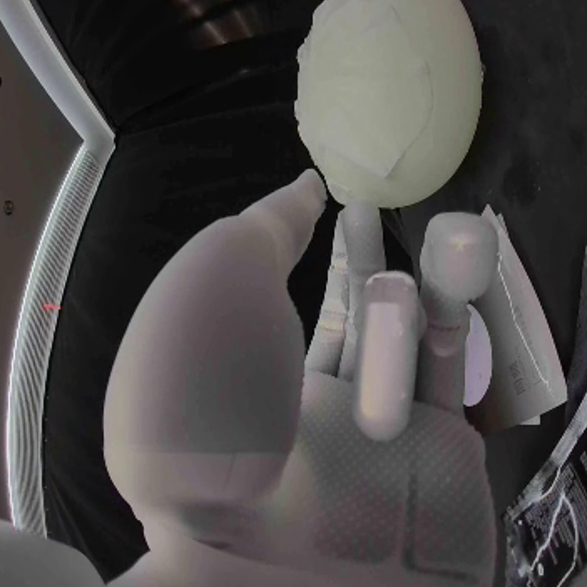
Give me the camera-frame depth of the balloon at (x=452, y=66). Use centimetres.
9cm

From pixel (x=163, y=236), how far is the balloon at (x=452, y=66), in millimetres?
1100mm

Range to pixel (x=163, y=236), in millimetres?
931mm

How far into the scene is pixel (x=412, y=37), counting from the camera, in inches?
3in

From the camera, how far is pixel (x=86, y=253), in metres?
1.04m

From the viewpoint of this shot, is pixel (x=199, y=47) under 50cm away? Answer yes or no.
no

